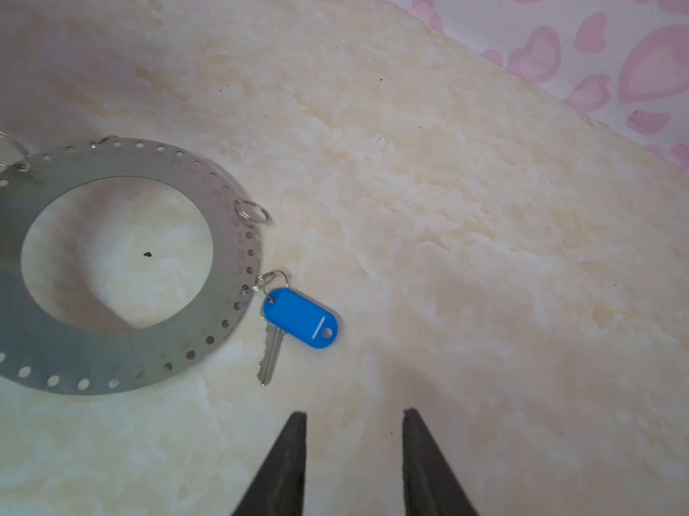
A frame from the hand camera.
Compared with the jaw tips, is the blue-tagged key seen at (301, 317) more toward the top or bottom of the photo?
top
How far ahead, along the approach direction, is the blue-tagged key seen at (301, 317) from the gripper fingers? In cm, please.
8.8
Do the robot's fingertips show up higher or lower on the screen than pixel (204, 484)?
higher
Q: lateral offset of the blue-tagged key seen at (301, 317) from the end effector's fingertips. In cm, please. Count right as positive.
-2.9
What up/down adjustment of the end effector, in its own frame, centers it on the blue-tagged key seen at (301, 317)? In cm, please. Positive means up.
-3.0
